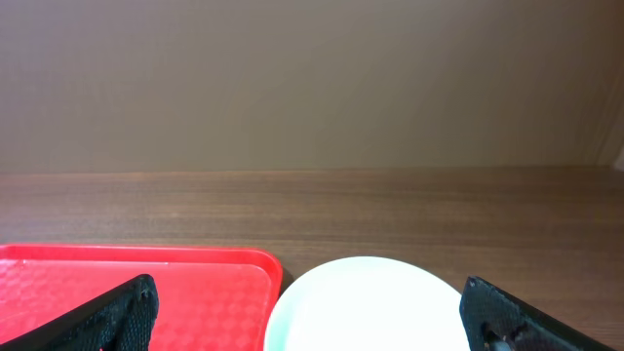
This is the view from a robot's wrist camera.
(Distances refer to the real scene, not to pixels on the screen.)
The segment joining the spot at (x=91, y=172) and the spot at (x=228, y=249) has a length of 47.3 cm.
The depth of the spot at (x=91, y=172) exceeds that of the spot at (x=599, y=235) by 25.9 cm.
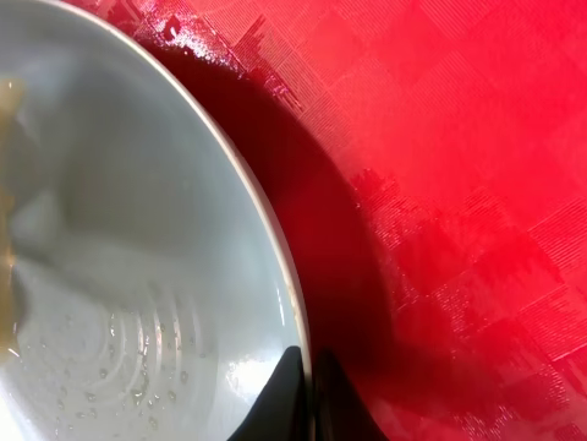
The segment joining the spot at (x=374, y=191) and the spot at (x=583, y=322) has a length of 5.0 cm.
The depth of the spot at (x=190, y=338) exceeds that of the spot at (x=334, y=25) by 2.2 cm.
